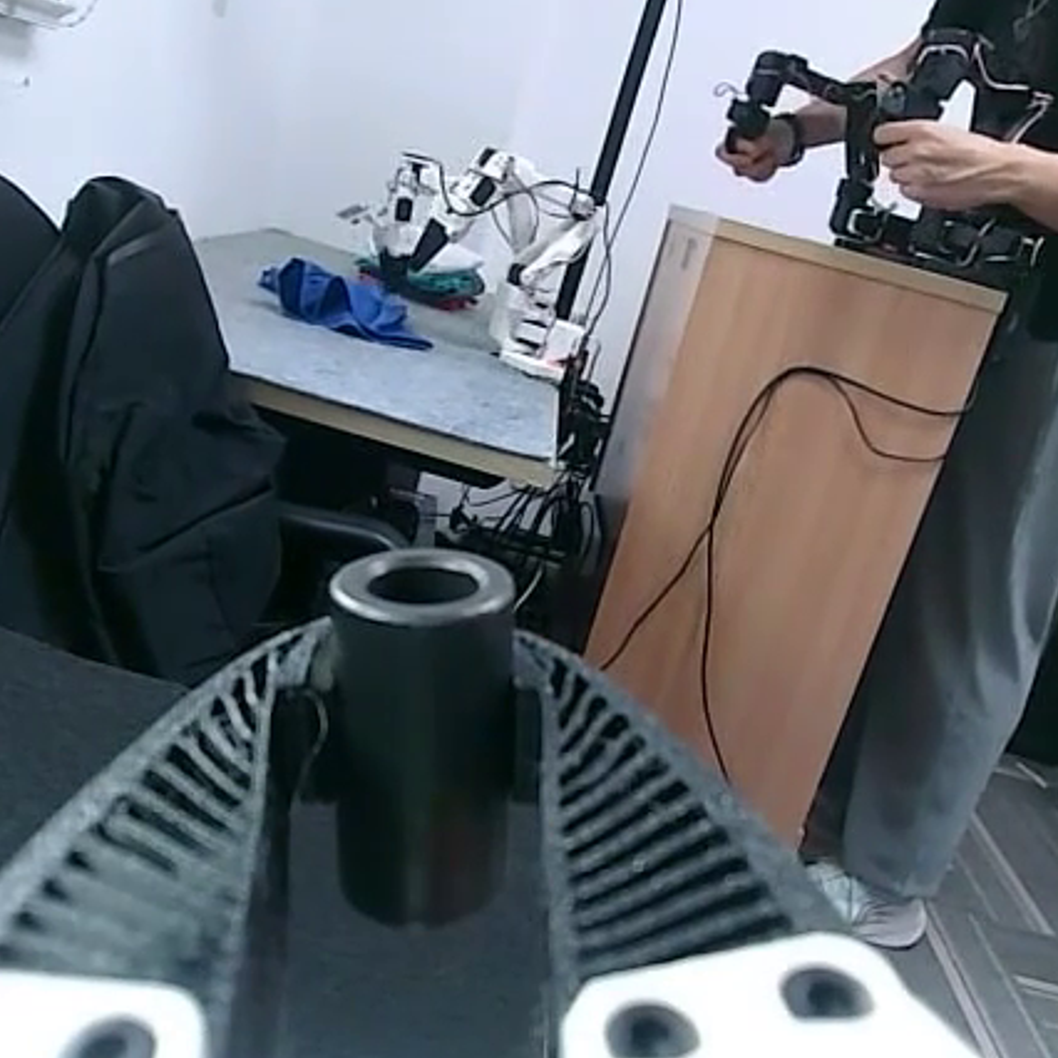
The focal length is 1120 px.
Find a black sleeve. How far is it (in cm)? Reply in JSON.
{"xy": [420, 723], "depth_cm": 11.7}
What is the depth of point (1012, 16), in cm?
97.5
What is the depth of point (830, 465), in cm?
105.4
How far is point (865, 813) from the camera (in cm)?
129.8
